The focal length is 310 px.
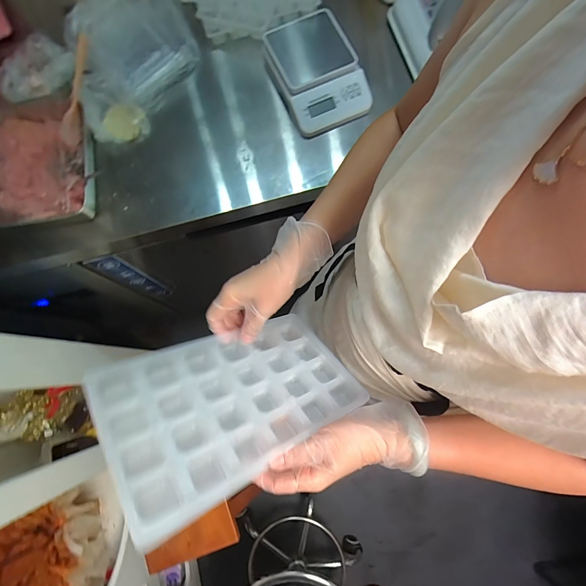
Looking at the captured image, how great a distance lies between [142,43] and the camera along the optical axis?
734mm

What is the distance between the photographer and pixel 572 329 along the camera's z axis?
0.494ft

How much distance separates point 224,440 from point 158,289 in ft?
2.624

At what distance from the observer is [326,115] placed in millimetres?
675

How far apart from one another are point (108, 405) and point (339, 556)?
4.176 ft

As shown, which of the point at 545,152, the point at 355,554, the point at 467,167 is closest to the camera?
the point at 545,152

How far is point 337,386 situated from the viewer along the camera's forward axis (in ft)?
1.213

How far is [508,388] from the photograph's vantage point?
0.189 meters

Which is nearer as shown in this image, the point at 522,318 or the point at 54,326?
the point at 522,318

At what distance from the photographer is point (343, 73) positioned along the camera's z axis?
2.195 feet

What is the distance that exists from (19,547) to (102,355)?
46.2 cm

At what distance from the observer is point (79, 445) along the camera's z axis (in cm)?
82.2

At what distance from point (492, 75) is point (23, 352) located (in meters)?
0.870

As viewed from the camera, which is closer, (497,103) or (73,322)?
(497,103)

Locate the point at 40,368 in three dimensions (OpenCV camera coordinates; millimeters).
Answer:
(-570, 173, 685)

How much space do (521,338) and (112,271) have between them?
0.838m

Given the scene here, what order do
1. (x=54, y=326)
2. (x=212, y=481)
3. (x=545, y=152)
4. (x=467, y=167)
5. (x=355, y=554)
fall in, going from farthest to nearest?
(x=355, y=554), (x=54, y=326), (x=212, y=481), (x=467, y=167), (x=545, y=152)

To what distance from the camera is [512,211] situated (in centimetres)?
18.1

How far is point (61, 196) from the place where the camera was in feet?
2.045

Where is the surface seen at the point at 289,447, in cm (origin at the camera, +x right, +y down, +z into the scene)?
(-0.4, 14.2, 27.7)

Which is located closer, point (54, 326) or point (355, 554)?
point (54, 326)

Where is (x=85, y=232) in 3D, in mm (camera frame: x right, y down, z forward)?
(-432, -122, 654)

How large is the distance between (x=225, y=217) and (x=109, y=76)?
39.5 centimetres
